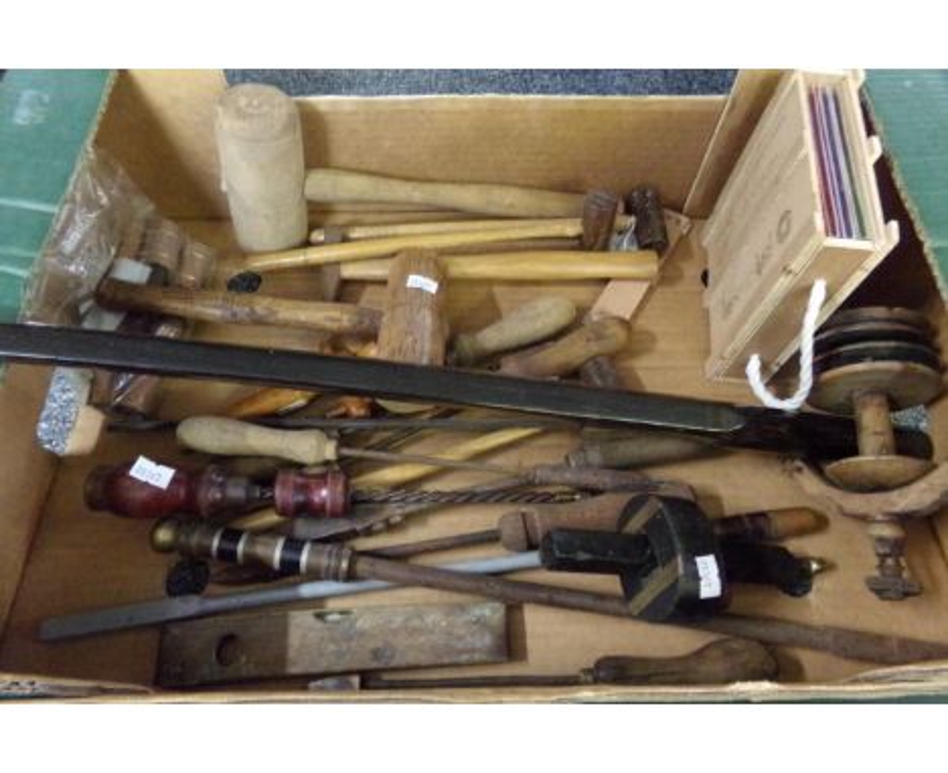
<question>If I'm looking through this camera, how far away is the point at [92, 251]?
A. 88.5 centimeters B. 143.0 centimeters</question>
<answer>A. 88.5 centimeters</answer>
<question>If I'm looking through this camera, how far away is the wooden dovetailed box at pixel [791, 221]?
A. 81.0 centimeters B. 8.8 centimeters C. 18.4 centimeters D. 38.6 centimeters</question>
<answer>A. 81.0 centimeters</answer>
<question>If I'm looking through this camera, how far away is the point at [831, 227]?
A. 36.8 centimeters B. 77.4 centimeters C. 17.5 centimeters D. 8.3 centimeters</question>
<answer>B. 77.4 centimeters</answer>
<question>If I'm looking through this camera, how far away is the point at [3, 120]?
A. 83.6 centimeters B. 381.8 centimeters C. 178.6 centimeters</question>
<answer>A. 83.6 centimeters</answer>
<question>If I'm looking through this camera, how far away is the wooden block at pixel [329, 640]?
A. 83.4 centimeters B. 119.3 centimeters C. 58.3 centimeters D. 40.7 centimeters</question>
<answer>A. 83.4 centimeters</answer>
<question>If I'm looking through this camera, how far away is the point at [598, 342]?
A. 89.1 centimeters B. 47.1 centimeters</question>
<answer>A. 89.1 centimeters</answer>
